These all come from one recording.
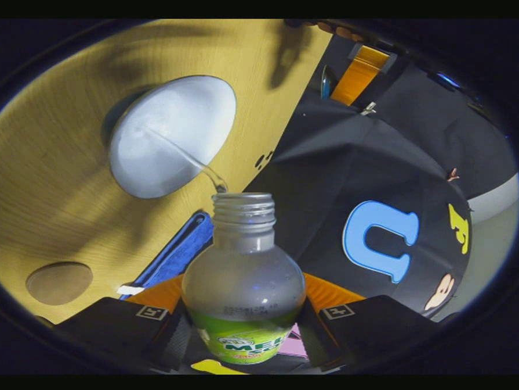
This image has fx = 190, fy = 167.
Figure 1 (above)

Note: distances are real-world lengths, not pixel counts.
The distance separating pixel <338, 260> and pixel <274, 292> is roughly 48 cm.
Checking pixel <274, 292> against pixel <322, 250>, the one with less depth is pixel <274, 292>.
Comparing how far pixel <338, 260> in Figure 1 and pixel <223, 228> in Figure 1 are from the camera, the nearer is pixel <223, 228> in Figure 1.
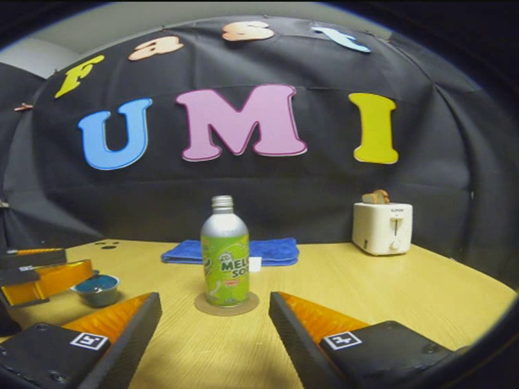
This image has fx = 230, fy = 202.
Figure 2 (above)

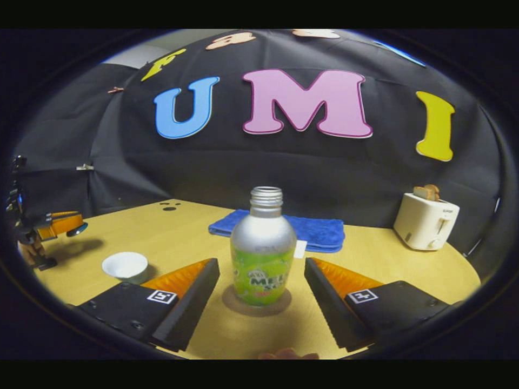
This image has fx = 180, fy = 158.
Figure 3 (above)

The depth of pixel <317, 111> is 43 cm.
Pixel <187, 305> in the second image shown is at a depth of 28 cm.
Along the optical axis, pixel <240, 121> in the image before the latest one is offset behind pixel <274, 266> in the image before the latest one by 17 cm.
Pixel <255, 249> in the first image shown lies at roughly 9 cm from the camera.
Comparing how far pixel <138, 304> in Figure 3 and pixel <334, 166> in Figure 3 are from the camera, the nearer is pixel <138, 304> in Figure 3.
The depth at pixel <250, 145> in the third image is 54 cm.
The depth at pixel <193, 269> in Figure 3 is 12 cm.
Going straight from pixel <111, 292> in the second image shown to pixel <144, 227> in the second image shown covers 48 cm.
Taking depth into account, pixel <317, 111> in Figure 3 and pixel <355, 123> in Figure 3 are 11 cm apart.
